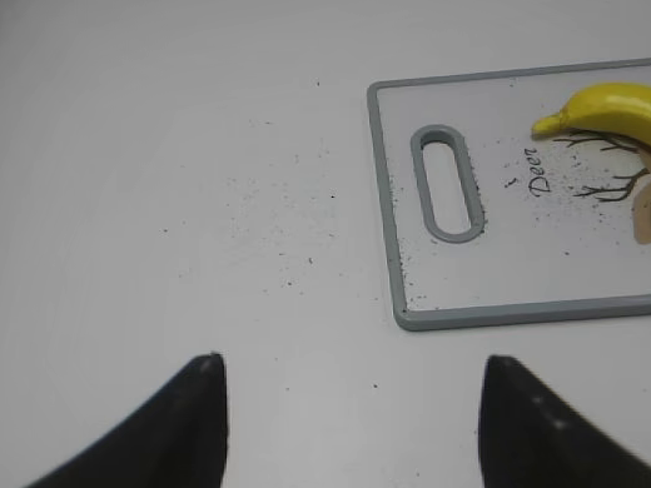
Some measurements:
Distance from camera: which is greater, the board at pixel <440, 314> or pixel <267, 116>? Pixel <267, 116>
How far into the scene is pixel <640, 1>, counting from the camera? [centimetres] 55.1 centimetres
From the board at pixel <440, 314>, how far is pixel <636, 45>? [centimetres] 32.1 centimetres
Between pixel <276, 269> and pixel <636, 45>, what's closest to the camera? Pixel <276, 269>
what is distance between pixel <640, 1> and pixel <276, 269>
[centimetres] 42.1 centimetres
